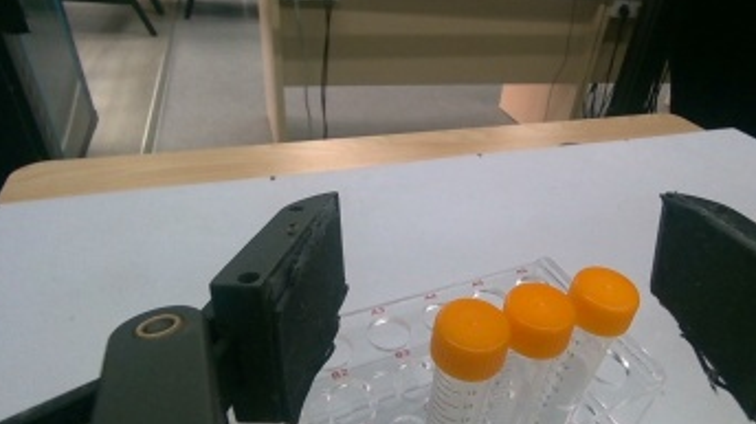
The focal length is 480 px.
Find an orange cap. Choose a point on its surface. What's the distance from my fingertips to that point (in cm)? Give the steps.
Where the fingertips would meet: pixel (492, 226), depth ≈ 11.2 cm
Orange cap: pixel (471, 326), depth ≈ 12.6 cm
Ahead = object depth - fingertip depth = 12.6 - 11.2 = 1.4 cm
Right of the fingertips ≈ -0.4 cm
Down from the fingertips ≈ 2.7 cm
Total distance = √(ahead² + right² + down²) = √(1.4² + (-0.4)² + 2.7²) = 3.1 cm
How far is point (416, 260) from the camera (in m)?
0.34
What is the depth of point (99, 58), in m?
2.48
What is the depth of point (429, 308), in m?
0.20
